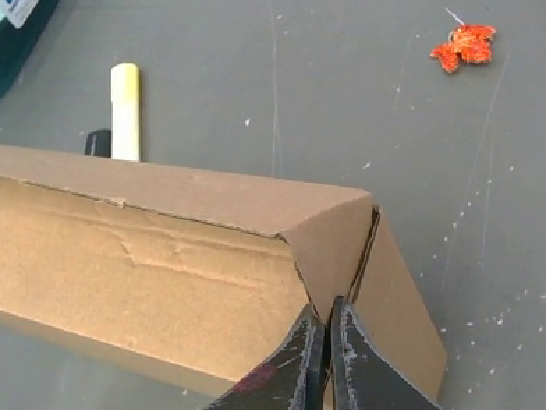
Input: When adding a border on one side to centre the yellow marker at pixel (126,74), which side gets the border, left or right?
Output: left
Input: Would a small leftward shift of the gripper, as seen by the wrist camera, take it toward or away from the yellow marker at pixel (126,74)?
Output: toward
